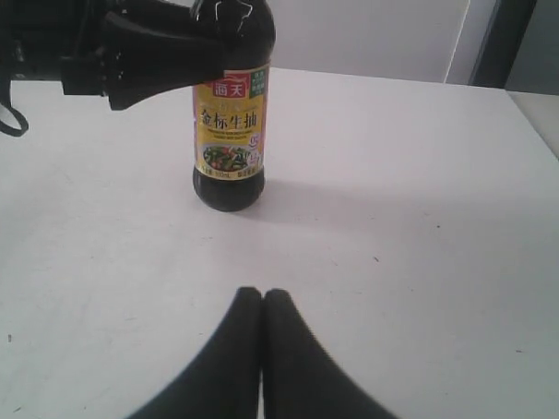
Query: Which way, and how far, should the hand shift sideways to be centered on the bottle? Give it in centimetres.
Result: left by 2.1
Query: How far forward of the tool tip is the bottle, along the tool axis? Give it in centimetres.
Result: 23.9
